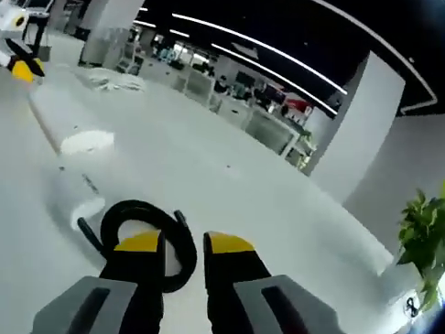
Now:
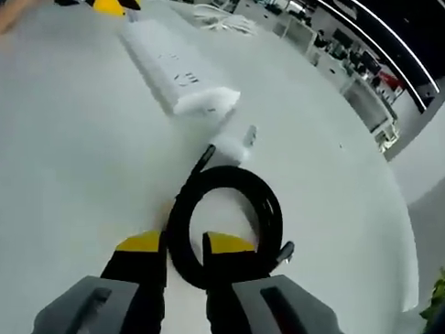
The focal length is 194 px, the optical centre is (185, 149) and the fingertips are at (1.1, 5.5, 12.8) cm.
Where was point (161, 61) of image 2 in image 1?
[54, 116]
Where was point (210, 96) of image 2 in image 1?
[86, 137]
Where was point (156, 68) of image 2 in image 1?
[49, 121]
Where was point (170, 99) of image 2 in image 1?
[58, 142]
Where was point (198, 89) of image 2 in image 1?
[76, 132]
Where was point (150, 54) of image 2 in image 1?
[47, 111]
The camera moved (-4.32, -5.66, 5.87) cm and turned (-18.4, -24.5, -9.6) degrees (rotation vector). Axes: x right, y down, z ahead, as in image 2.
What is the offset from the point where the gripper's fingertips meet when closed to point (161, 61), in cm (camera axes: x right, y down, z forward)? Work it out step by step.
Same point in image 1: (54, 116)
Lens distortion: too large to triangulate
Depth ≈ 22.1 cm
Right of the camera ≈ -2.9 cm
Down from the camera ≈ -10.8 cm
Offset = (right, down, depth) − fingertips = (-2.9, -10.8, 22.1) − (1.1, 5.5, 12.8) = (-4.0, -16.3, 9.3) cm
Between the fingers? no
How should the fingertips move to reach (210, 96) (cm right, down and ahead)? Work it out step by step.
Same point in image 1: (86, 137)
Lens distortion: too large to triangulate
Depth ≈ 20.7 cm
Right of the camera = (x − centre x) × depth / focal length = (210 − 185) × 20.7 / 194 = 2.7 cm
Down from the camera = (y − centre y) × depth / focal length = (96 − 149) × 20.7 / 194 = -5.7 cm
Offset = (right, down, depth) − fingertips = (2.7, -5.7, 20.7) − (1.1, 5.5, 12.8) = (1.6, -11.2, 7.9) cm
Between the fingers? no
